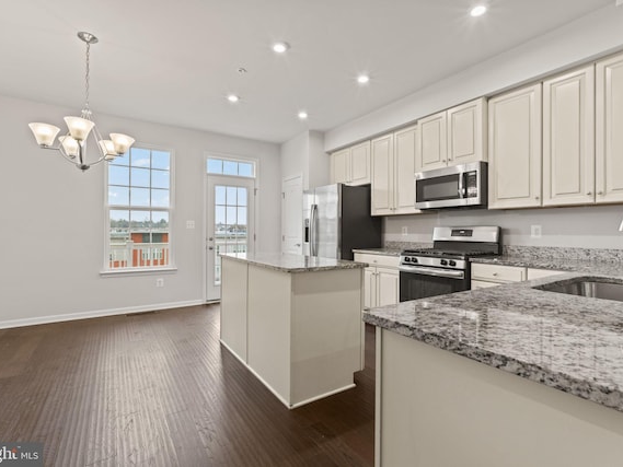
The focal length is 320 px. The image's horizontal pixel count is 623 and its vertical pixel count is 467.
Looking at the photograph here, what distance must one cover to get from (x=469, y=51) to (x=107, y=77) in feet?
11.4

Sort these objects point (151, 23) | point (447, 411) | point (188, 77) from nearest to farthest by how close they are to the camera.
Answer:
point (447, 411) → point (151, 23) → point (188, 77)

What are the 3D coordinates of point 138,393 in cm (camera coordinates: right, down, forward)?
(-120, 111, 227)

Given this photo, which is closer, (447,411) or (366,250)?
(447,411)

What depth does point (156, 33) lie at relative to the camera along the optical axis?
259 centimetres

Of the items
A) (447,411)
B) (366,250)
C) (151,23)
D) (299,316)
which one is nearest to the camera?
(447,411)

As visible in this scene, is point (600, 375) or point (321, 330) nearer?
point (600, 375)

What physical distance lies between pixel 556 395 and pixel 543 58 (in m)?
2.99

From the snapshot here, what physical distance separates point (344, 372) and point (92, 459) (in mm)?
1491

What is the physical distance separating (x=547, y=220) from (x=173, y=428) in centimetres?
330

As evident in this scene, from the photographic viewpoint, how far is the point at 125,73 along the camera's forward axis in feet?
10.7

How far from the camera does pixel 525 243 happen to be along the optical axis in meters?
3.00

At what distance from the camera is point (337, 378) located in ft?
7.45

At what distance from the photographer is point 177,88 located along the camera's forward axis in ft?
11.7

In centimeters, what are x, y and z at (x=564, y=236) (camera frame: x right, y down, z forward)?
(218, 3, 274)

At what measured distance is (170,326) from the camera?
3.87 m

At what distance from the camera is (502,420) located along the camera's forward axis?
23.6 inches

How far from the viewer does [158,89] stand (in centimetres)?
358

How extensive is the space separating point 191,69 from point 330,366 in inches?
117

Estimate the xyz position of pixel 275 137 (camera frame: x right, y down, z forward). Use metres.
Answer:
(-0.59, -1.60, 5.38)

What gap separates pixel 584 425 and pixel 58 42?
386 centimetres

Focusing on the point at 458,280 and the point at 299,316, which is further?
the point at 458,280

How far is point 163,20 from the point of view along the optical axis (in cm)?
242
